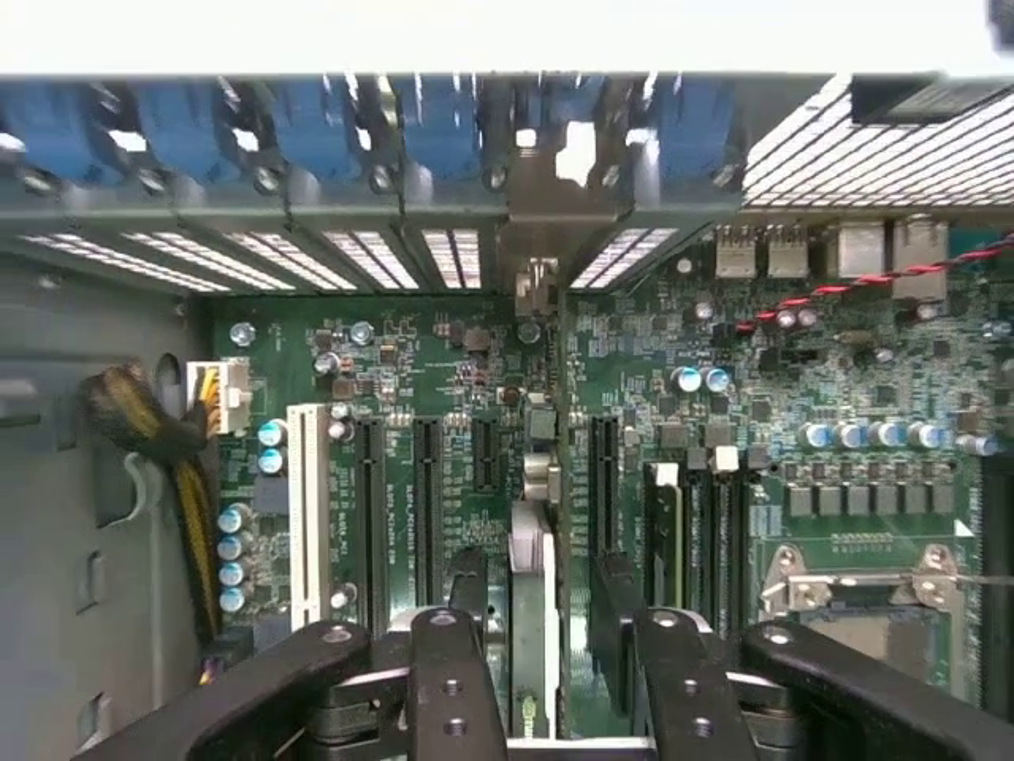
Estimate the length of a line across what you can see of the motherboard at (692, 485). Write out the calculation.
Actual size ≈ 27.3 cm
Endpoints: (223, 514), (977, 469)
Size in the image = √((977 - 223)² + (514 - 469)²) = 755 px
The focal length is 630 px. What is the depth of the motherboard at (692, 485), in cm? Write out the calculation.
Distance from the camera = focal length × actual size / size in the image = 630 × 27.3 / 755 = 22.8 cm
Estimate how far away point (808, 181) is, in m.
0.16
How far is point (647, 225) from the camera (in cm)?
12.7
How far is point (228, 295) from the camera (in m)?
0.22
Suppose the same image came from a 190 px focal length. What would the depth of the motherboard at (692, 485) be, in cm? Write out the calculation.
Distance from the camera = focal length × actual size / size in the image = 190 × 27.3 / 755 = 6.9 cm
